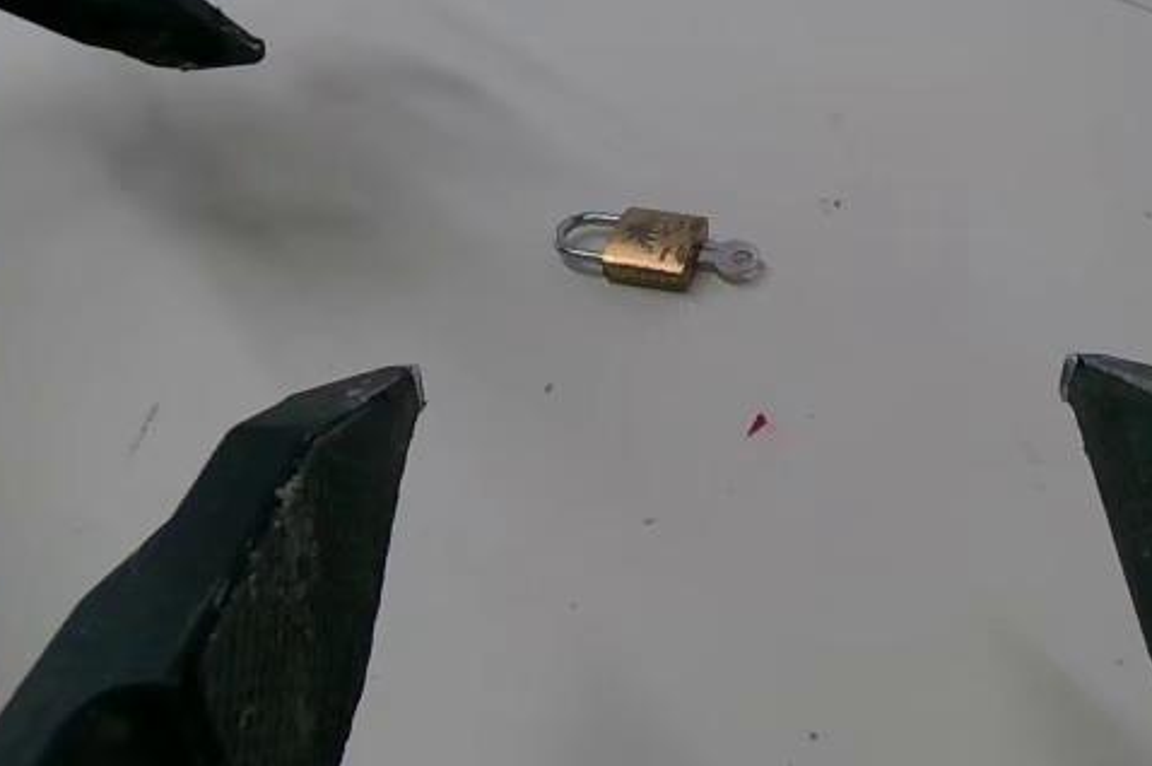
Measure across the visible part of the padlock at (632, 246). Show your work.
Physical size ≈ 5.8 cm
Endpoints: (555, 237), (761, 262)
Size in the image = √((761 - 555)² + (262 - 237)²) = 208 px
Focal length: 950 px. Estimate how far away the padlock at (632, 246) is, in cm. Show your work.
Depth = focal length · physical size / size in the image = 950 · 5.8 / 208 = 26.5 cm
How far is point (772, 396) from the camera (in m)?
0.219
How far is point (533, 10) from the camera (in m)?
0.369
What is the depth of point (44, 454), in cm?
23.4
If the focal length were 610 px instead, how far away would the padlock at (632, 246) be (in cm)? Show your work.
Depth = focal length · physical size / size in the image = 610 · 5.8 / 208 = 17.0 cm
